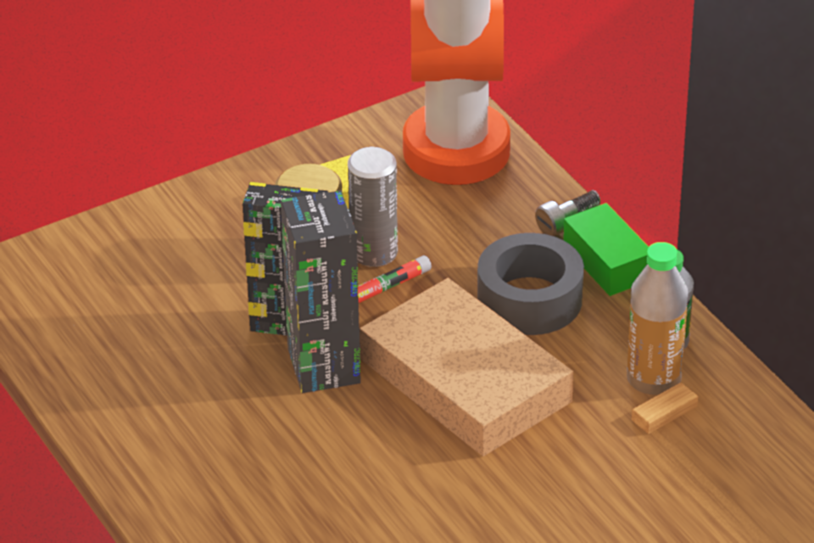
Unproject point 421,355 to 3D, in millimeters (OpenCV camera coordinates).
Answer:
(16, 88, 2988)

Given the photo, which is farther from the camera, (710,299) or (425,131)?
(710,299)

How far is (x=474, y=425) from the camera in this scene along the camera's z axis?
2.92 meters

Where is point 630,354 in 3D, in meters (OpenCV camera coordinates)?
(0.234, 0.087, 2.992)

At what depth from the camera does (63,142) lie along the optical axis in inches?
173.53

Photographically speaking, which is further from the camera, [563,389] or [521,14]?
[521,14]

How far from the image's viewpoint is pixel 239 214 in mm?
3237

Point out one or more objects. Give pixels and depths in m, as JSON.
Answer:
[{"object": "marker", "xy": [393, 277], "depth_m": 3.127}, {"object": "box", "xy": [465, 366], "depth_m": 2.974}]

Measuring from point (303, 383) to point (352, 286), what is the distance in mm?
135

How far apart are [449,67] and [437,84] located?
0.145ft

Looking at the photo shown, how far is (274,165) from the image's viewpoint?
10.840 ft

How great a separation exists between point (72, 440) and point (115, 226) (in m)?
0.35

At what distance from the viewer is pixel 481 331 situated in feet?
9.89

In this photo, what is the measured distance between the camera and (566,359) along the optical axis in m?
3.05

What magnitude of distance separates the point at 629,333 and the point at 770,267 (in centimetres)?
72.4

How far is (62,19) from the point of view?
4655mm

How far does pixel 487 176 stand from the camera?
3.27m

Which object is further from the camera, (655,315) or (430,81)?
(430,81)
